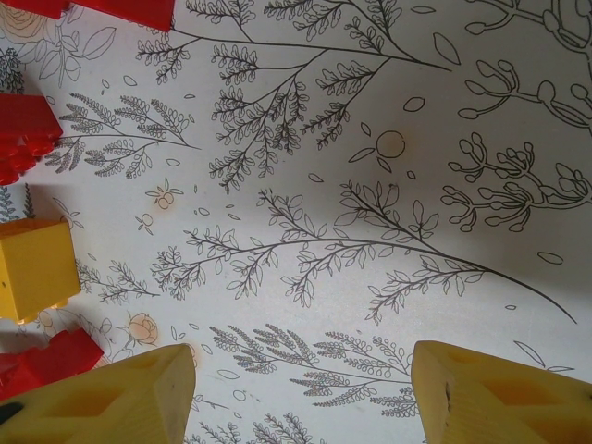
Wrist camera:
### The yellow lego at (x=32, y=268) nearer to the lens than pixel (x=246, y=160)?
No.

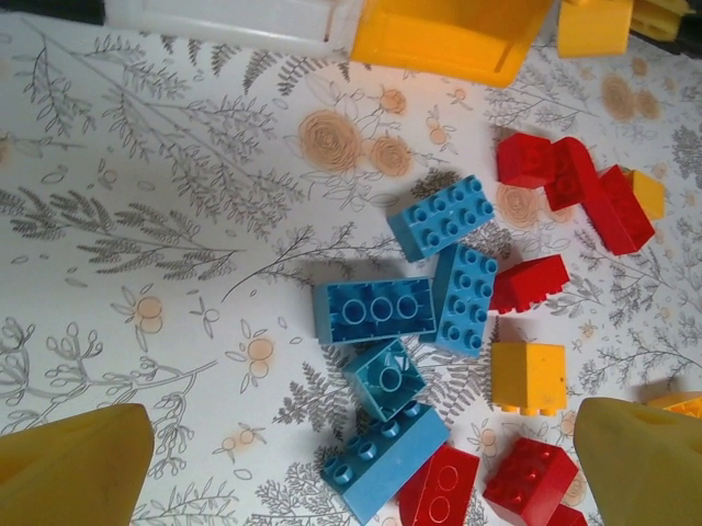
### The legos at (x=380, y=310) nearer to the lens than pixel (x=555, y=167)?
Yes.

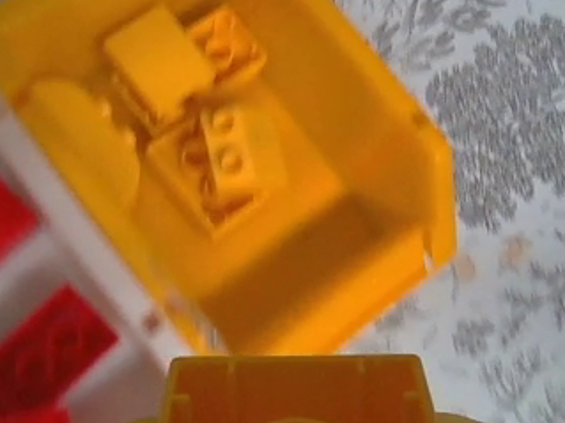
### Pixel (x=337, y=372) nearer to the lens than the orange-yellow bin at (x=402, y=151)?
Yes.

